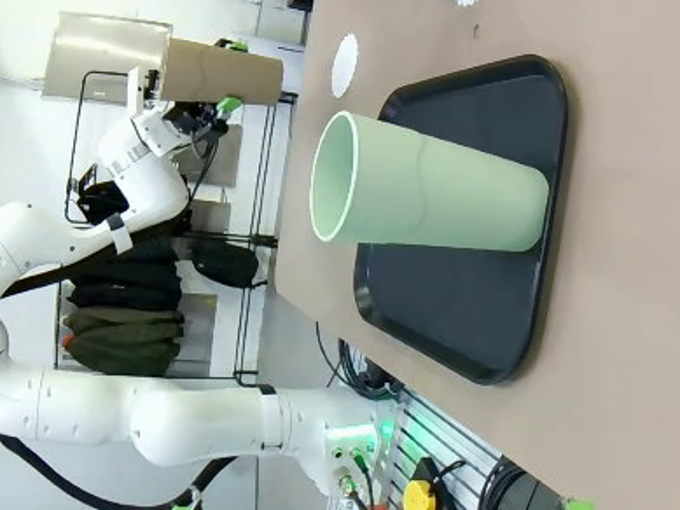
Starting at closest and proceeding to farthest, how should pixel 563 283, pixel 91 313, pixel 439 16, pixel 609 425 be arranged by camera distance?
1. pixel 609 425
2. pixel 563 283
3. pixel 439 16
4. pixel 91 313

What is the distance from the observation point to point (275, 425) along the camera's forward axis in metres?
0.943

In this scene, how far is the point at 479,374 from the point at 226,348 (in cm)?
408.0

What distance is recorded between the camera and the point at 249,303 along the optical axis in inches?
174.99

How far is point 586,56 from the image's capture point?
0.426 m

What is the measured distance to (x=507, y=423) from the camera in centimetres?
46.8

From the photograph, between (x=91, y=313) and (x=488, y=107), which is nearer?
(x=488, y=107)

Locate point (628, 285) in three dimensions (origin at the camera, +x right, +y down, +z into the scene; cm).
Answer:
(18.0, 1.6, 36.9)

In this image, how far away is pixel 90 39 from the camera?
389.9 centimetres

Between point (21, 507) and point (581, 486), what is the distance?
422.3cm

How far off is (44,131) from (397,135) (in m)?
4.106

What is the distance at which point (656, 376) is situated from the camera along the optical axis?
33.8cm

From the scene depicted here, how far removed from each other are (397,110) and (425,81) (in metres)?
0.089

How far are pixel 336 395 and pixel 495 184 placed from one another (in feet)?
2.079

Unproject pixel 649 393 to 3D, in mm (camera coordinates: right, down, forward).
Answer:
(184, 79, 341)

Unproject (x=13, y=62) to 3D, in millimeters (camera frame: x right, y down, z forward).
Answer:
(-2188, -1359, 3780)

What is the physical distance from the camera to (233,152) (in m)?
4.272

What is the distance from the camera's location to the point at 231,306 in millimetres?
4406

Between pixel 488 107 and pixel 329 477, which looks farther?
pixel 329 477

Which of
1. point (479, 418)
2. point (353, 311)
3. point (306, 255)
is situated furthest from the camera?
point (306, 255)

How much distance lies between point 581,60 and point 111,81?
4.075m

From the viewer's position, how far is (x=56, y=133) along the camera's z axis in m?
3.924

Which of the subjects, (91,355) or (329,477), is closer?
(329,477)
